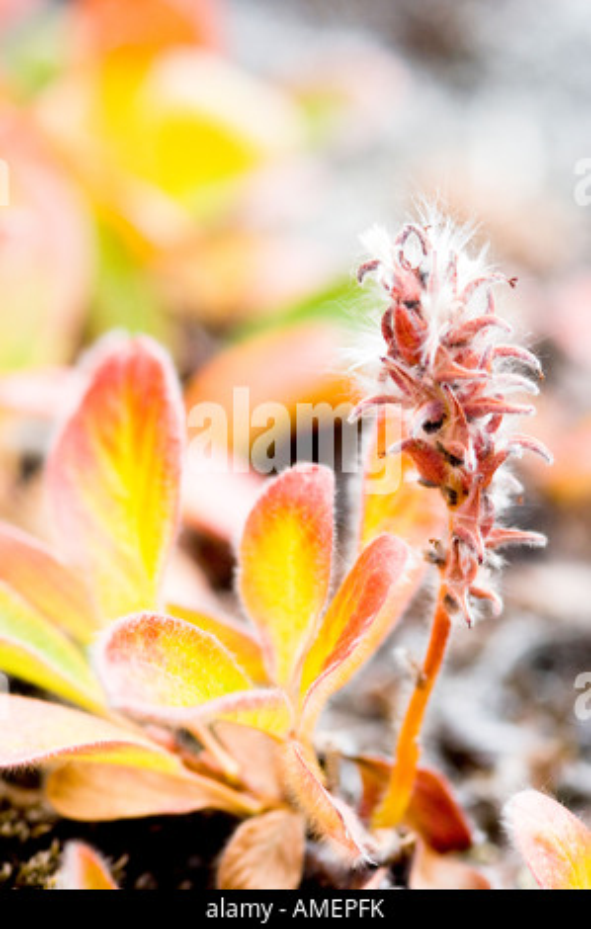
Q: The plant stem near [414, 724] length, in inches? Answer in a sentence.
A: End to end, the plant stem near [414, 724] spans about 0.8 in.
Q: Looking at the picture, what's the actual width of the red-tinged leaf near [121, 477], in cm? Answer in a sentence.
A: The physical width of the red-tinged leaf near [121, 477] comes out to 1.1 cm.
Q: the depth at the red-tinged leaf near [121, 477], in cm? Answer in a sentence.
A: The distance from the camera to the red-tinged leaf near [121, 477] is 14.7 cm.
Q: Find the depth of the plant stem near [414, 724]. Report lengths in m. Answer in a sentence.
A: In this image, the depth of the plant stem near [414, 724] is roughly 0.132 m.
